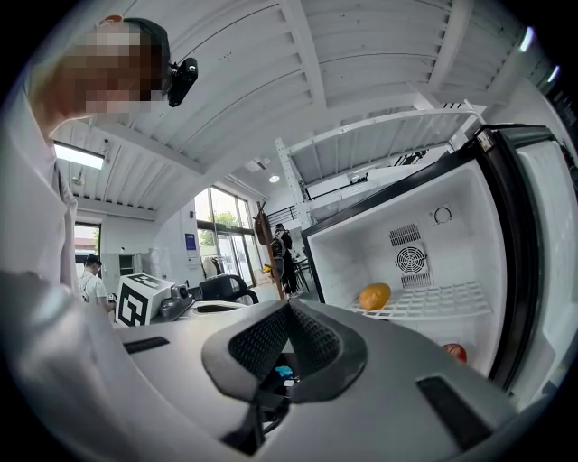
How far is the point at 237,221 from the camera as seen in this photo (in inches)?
219.16

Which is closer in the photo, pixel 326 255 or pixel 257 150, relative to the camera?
pixel 326 255

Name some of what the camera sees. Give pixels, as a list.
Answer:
- apple [453, 351]

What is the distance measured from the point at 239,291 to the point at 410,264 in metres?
0.980

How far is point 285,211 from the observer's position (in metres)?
6.430

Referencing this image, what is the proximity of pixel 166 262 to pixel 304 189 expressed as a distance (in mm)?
3188

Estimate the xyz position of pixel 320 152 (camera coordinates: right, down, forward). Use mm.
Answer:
(225, -579, 909)

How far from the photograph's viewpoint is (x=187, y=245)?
9.798 ft

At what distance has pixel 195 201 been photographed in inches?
146.03

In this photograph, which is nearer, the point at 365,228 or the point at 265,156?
the point at 365,228

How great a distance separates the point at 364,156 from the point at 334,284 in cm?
122.5

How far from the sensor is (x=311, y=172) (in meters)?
1.157

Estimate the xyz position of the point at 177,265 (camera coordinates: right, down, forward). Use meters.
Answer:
(-2.565, 0.785, 2.563)

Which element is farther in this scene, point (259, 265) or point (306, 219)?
point (259, 265)

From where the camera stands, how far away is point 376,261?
1.336 feet

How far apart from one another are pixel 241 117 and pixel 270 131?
1.303 feet

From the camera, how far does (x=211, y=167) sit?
1.774 metres

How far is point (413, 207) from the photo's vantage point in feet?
0.946
